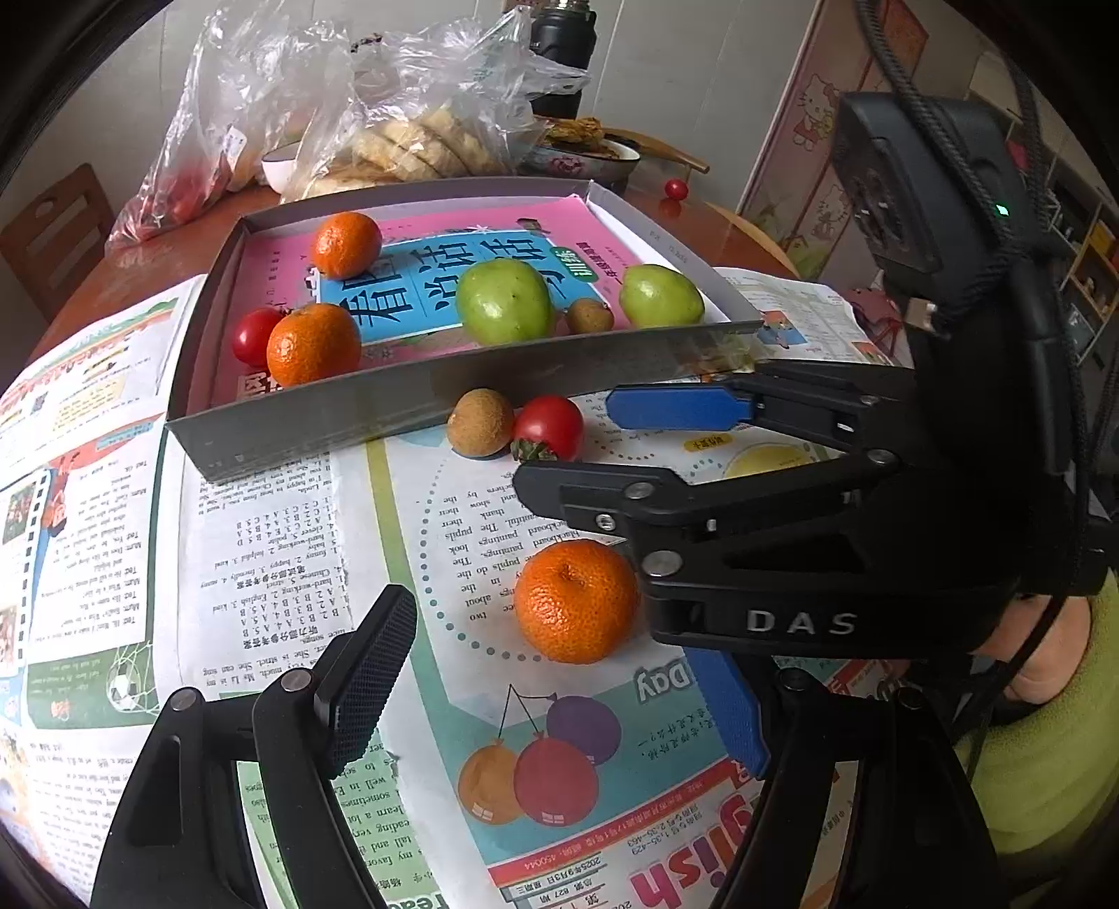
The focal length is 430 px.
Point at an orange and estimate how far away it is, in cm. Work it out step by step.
Pixel: (577, 591)
Edges: (576, 540), (576, 663)
Apparent size = 663 − 540 = 123 px
Actual size ≈ 3.7 cm
Depth = focal length × actual size / apparent size = 430 × 3.7 / 123 = 12.9 cm
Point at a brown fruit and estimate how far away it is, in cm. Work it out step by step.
Pixel: (480, 424)
Edges: (480, 389), (480, 456)
Apparent size = 456 − 389 = 67 px
Actual size ≈ 2.6 cm
Depth = focal length × actual size / apparent size = 430 × 2.6 / 67 = 16.7 cm
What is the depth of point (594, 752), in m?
0.116
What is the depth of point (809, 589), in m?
0.061
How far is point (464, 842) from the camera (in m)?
0.092
